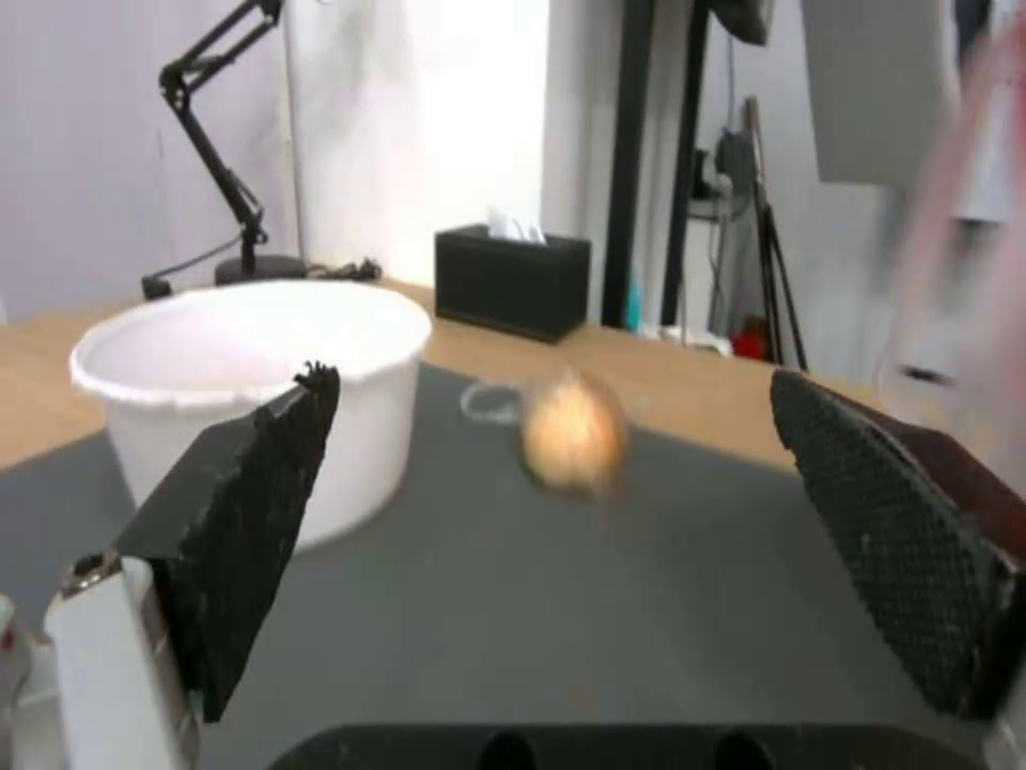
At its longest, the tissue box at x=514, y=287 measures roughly 22.6 cm.
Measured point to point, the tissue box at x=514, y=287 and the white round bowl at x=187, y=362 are 41.1 cm apart.
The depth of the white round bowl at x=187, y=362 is 42.1 cm.
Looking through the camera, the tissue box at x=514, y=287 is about 72.1 cm away.
